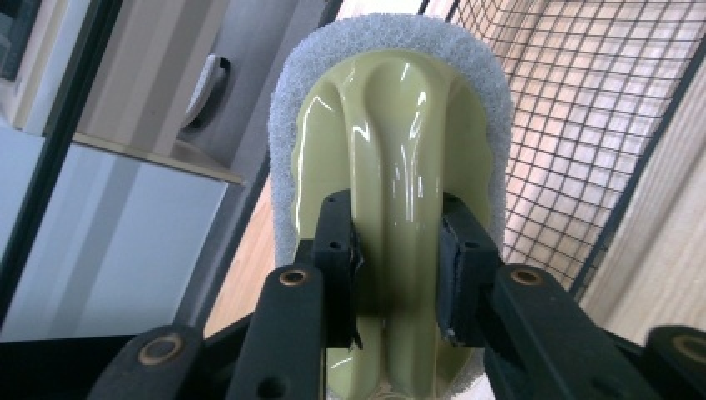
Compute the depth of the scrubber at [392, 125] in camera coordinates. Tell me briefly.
The scrubber at [392, 125] lies at roughly 0.084 m from the camera.
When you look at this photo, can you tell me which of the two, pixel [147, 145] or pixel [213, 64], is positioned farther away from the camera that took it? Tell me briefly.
Ranking pixel [147, 145] and pixel [213, 64] by depth, the farther comes out as pixel [213, 64].
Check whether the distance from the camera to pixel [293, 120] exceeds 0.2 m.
no
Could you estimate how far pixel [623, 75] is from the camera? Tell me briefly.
Pixel [623, 75] has a depth from the camera of 0.250 m.
